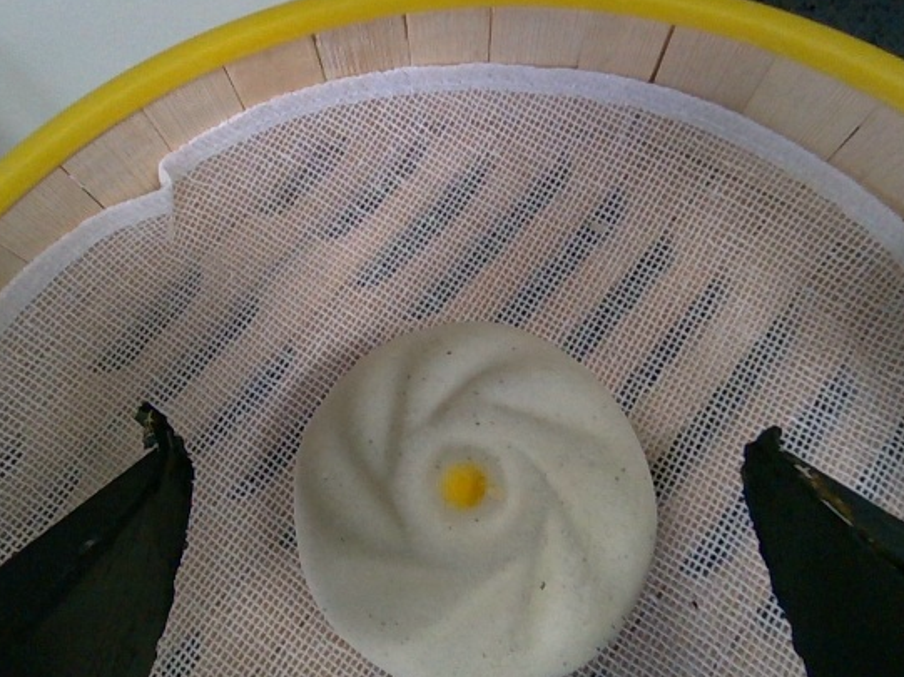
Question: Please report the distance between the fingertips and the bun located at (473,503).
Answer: It measures 13 millimeters.

